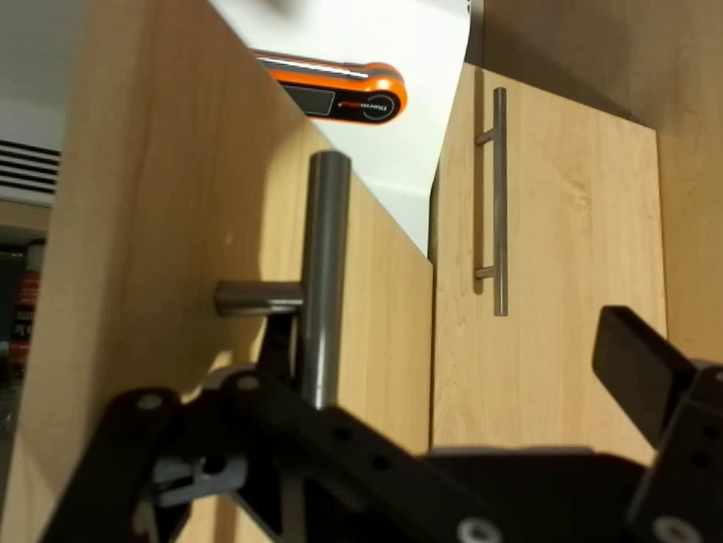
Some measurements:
Operator: Tell me the distance from the viewpoint to the surface at (201, 311).
A) 14 centimeters B) 8 centimeters
Robot: A)
Operator: Can you tell how far the surface at (300, 412) is from the camera?
A) 10 centimeters B) 20 centimeters C) 39 centimeters D) 5 centimeters
Robot: A)
Operator: In terms of depth, which comes first from the camera: the surface at (491, 262) or the surface at (594, 199)?
A) the surface at (594, 199) B) the surface at (491, 262)
Robot: B)
Operator: Depth to the surface at (440, 375), please.
A) 189 centimeters B) 47 centimeters C) 381 centimeters D) 94 centimeters
Robot: B)
